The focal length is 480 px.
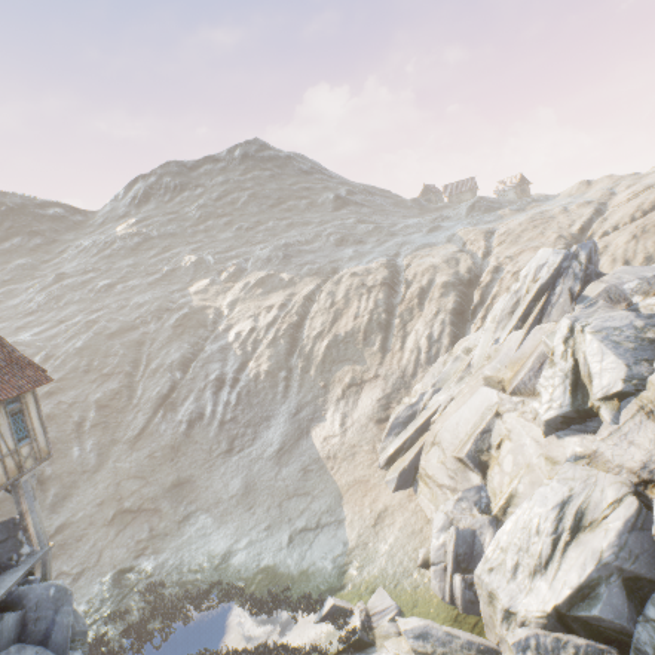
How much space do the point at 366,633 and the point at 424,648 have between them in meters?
2.59

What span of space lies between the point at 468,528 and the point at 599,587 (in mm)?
6687

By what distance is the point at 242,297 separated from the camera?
5890cm

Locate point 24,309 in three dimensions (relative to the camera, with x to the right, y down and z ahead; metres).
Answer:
(-45.45, -2.67, 68.59)

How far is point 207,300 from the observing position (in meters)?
60.3

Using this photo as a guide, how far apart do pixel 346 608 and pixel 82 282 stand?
68574mm

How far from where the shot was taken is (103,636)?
2245cm

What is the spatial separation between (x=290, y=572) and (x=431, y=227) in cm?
5679

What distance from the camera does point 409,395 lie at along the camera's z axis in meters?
35.0

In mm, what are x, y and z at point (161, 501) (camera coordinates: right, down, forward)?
(-11352, 11769, 31951)

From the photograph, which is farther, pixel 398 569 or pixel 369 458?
pixel 369 458

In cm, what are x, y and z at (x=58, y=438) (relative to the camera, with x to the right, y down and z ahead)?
(-2226, 919, 3827)

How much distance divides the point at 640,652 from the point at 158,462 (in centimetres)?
3075

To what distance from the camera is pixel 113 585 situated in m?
25.8

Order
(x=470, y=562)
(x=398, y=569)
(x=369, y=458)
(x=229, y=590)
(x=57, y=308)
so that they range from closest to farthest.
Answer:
(x=470, y=562)
(x=398, y=569)
(x=229, y=590)
(x=369, y=458)
(x=57, y=308)

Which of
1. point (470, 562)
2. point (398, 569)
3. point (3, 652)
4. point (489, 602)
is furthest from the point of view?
point (398, 569)

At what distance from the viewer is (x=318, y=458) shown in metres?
32.6

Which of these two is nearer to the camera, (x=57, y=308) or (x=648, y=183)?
(x=648, y=183)

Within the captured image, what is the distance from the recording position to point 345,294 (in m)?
49.5

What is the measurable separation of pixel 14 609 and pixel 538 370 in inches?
929

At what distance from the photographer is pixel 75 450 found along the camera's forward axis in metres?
37.4

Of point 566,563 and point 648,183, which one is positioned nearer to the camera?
point 566,563

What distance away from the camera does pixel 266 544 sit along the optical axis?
2663cm
